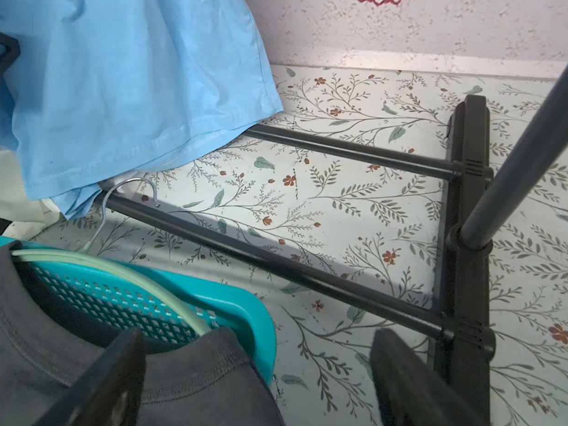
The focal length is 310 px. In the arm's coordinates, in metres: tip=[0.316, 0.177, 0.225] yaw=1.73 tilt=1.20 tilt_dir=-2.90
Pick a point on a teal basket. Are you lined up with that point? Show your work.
Teal basket: at (113, 300)
Where the gripper would land if lowered straight down: (311, 423)
Gap right in the picture ~ -0.147 m
Gap up in the picture ~ 0.068 m
Picture right, in the arm's axes = (cos(yaw), sin(yaw)) = (cos(1.73), sin(1.73)) = (-0.159, 0.987)
Picture up, in the arm's axes = (-sin(yaw), cos(yaw)) = (-0.987, -0.159)
Move = gap right * picture right + gap up * picture up = -0.147 * (-0.159, 0.987) + 0.068 * (-0.987, -0.159) = (-0.044, -0.156) m
Target = tip + move = (0.316, 0.177) + (-0.044, -0.156) = (0.272, 0.021) m
Length of the move = sqrt((-0.044)**2 + (-0.156)**2) = 0.162 m
Lined up (within 0.02 m)? 0.162 >= 0.02, so no
